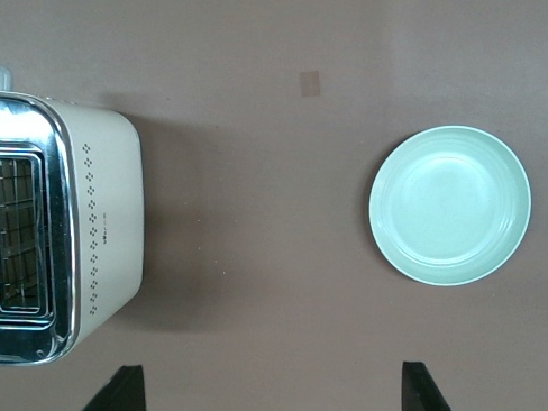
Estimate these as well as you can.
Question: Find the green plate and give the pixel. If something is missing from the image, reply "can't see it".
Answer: x=448, y=206

